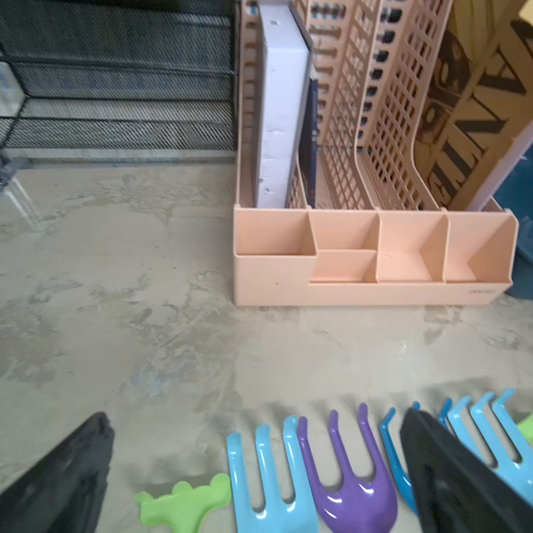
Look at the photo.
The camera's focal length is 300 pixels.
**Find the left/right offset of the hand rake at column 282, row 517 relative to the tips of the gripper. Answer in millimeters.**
17 mm right

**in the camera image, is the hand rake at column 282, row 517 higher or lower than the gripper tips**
Lower

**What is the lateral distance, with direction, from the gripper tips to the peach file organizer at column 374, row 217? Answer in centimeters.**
13 cm right

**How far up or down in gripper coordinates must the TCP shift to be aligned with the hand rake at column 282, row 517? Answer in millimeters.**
193 mm down

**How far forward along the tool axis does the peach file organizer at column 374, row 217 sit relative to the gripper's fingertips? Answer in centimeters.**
Approx. 25 cm

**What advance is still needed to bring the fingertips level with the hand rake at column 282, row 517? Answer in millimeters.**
Approx. 64 mm

